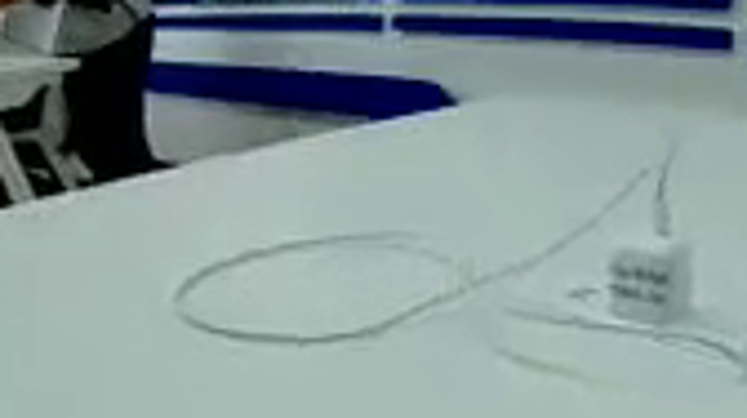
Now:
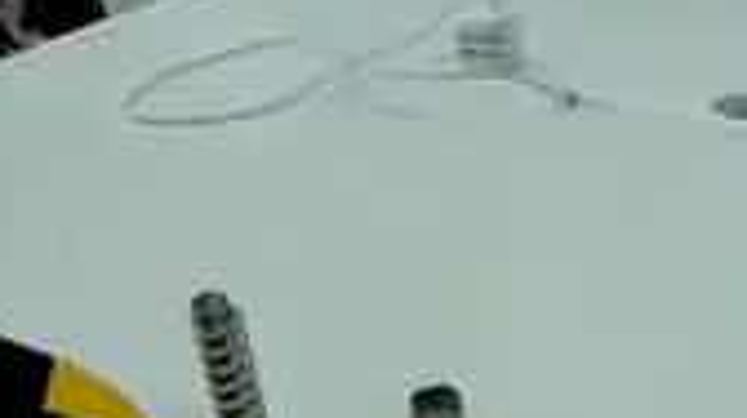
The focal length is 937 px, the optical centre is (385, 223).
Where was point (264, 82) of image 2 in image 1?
[357, 293]
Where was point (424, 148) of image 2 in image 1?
out of view
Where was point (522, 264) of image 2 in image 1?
out of view
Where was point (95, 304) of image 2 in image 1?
out of view
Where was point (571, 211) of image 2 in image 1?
out of view
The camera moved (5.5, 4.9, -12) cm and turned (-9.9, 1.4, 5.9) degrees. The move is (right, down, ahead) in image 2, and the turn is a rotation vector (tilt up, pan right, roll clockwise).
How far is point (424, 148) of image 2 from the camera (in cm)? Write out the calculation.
Same point in image 1: out of view, so can't triangulate
Depth by eye ≈ 49.2 cm
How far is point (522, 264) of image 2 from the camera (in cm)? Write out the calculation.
Same point in image 1: out of view, so can't triangulate
Depth by eye ≈ 36.8 cm
